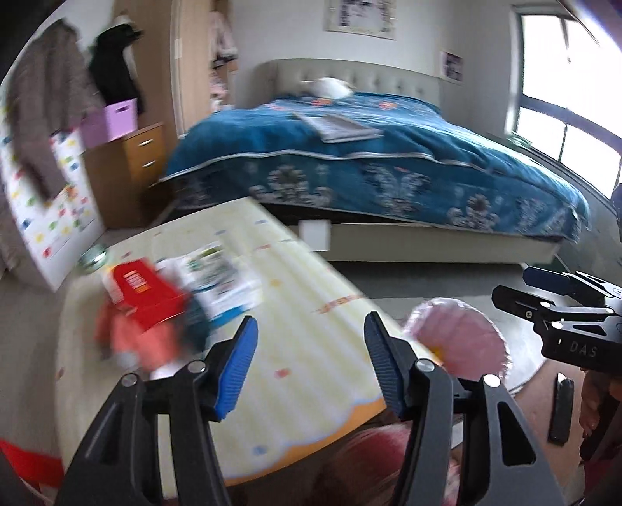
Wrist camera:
- yellow table (x, y): (303,311)
